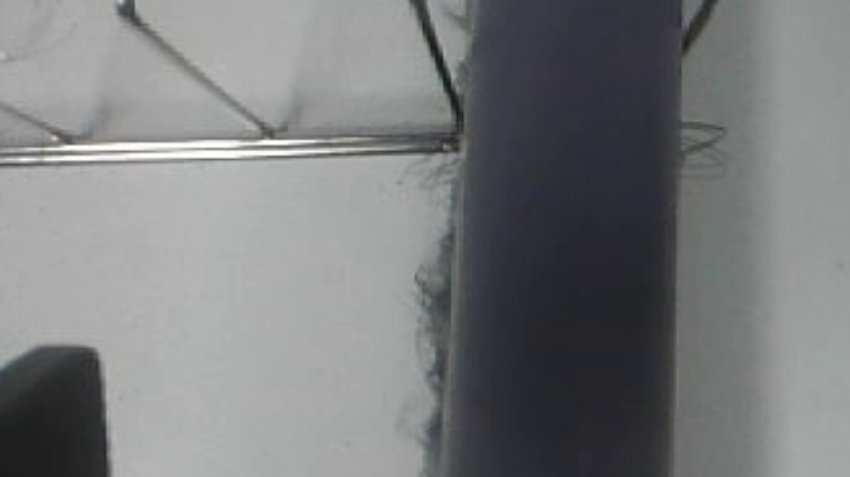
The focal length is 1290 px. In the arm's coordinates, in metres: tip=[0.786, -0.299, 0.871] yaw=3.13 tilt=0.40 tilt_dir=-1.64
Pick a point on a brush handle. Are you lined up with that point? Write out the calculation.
Brush handle: at (566, 169)
Going straight down, the gripper lands at: (563, 352)
Offset right in the image ~ 0.001 m
Offset up in the image ~ 0.023 m
Image right, in the arm's axes = (cos(yaw), sin(yaw)) = (cos(3.13), sin(3.13)) = (-1.000, 0.012)
Image up, in the arm's axes = (-sin(yaw), cos(yaw)) = (-0.012, -1.000)
Move = offset right * image right + offset up * image up = 0.001 * (-1.000, 0.012) + 0.023 * (-0.012, -1.000) = (-0.001, -0.023) m
Goal = tip + move = (0.786, -0.299) + (-0.001, -0.023) = (0.785, -0.322) m
Length of the move = sqrt((-0.001)**2 + (-0.023)**2) = 0.023 m
Lined up (within 0.02 m)? 0.023 >= 0.02, so no
